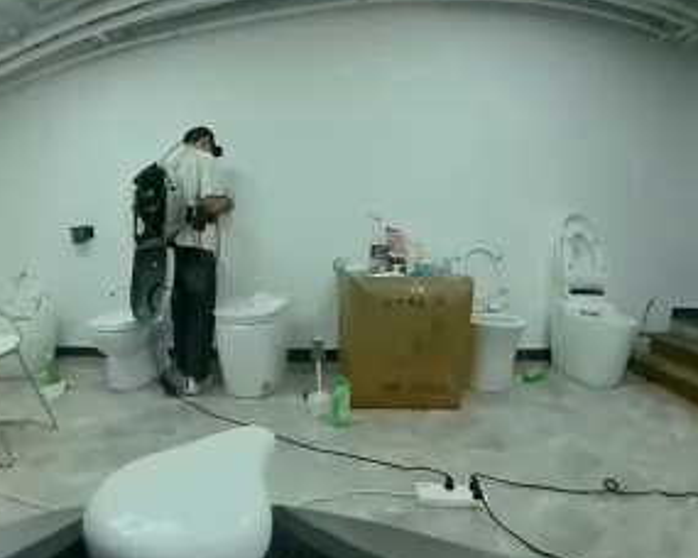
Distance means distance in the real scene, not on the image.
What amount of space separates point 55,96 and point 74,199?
3.015 feet

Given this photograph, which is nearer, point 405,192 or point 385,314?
point 385,314

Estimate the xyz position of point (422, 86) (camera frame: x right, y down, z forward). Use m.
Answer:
(0.541, -1.247, 2.485)

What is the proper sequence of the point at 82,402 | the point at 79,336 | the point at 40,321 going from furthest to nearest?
the point at 79,336, the point at 40,321, the point at 82,402

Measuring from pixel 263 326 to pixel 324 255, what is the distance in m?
0.82

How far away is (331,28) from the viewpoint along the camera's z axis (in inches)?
94.19

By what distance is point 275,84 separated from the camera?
2.38 meters

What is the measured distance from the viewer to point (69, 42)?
1.89m

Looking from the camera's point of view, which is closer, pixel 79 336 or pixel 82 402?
pixel 82 402

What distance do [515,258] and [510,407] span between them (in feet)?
3.52

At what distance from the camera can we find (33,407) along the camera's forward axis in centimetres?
139.8

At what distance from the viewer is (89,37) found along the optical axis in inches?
82.22

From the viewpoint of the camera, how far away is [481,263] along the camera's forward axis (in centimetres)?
240.2

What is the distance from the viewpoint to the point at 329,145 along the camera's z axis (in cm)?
244.4

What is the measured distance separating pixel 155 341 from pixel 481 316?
1979mm

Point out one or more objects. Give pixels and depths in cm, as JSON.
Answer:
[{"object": "box", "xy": [407, 334], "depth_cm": 180.2}, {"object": "person", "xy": [192, 265], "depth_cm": 178.9}]

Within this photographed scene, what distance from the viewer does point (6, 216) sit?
2.17m

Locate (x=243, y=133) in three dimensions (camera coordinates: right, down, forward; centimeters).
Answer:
(-64.7, -99.7, 237.7)
